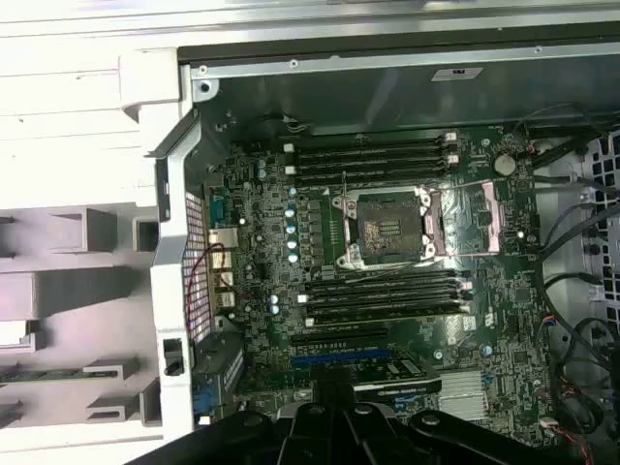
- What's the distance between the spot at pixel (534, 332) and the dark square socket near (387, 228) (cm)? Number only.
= 17.1
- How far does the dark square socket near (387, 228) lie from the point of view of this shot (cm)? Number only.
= 35.8
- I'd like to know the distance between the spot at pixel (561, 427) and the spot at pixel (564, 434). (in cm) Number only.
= 0.7
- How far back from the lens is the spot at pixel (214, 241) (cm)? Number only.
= 32.7
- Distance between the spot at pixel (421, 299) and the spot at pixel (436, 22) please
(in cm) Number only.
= 28.3
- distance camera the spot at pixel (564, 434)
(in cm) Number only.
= 34.4
